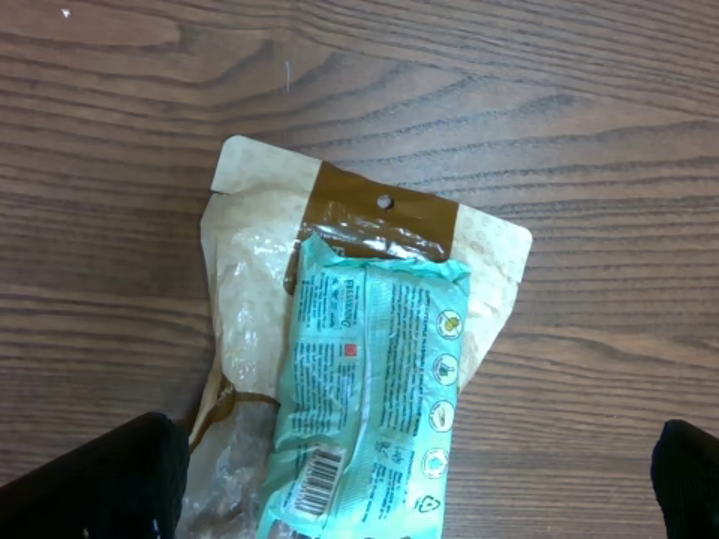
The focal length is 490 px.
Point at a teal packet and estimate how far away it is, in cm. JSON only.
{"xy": [354, 485], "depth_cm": 19.7}
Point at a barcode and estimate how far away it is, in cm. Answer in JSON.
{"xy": [313, 499], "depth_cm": 19.3}
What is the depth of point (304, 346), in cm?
20.0
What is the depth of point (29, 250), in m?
0.213
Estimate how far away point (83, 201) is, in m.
0.213
